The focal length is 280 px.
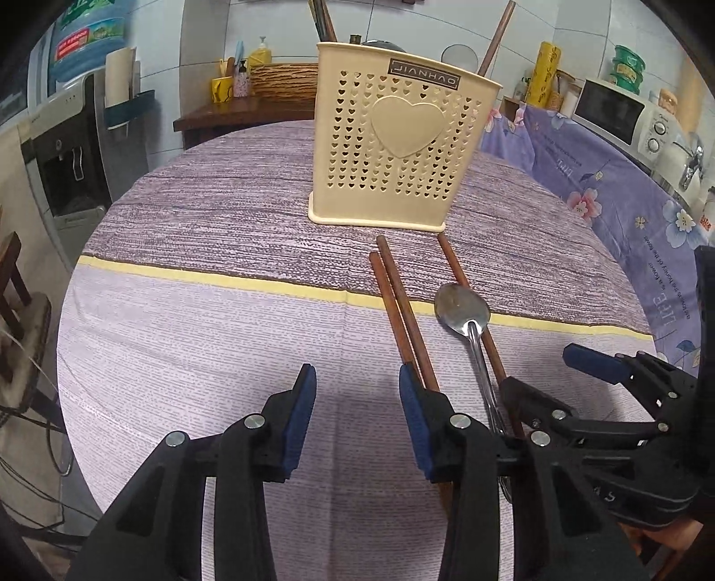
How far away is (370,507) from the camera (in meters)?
0.100

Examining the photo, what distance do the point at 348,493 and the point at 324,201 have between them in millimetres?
209

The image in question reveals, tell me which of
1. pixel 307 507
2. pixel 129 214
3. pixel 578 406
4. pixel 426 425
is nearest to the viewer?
pixel 426 425

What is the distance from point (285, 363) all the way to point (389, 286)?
88 mm

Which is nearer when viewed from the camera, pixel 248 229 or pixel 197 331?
pixel 197 331

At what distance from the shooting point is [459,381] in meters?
0.151

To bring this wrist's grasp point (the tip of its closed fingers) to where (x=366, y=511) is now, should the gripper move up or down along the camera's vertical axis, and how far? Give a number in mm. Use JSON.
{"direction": "down", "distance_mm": 62}

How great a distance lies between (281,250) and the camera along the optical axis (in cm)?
20.4

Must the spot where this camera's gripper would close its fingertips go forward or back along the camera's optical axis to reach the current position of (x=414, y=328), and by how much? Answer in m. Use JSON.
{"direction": "forward", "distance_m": 0.036}

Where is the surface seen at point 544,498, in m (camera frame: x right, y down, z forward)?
(0.043, 0.046, 0.040)

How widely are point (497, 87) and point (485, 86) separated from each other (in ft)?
0.036

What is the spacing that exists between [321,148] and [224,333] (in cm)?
14.7

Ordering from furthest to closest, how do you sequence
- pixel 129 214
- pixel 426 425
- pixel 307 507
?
pixel 129 214 → pixel 307 507 → pixel 426 425

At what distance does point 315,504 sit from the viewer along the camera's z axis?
3.85 inches

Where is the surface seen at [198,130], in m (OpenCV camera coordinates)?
(-0.510, -0.542, 0.640)

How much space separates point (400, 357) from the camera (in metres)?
0.157

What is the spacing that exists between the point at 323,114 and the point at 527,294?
0.737 feet

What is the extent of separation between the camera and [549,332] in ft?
0.619

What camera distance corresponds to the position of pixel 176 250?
189 mm

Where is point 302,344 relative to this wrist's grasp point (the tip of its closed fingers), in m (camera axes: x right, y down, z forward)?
(-0.032, -0.009, 0.024)

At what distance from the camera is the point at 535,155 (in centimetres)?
78.8

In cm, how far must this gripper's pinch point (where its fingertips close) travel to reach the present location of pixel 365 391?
1.8

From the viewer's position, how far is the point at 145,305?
15.0 cm

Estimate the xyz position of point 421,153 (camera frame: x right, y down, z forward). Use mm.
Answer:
(50, -115, 191)

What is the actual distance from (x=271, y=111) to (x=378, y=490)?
2.695ft

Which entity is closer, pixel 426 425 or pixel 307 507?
pixel 426 425

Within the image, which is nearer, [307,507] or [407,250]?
[307,507]
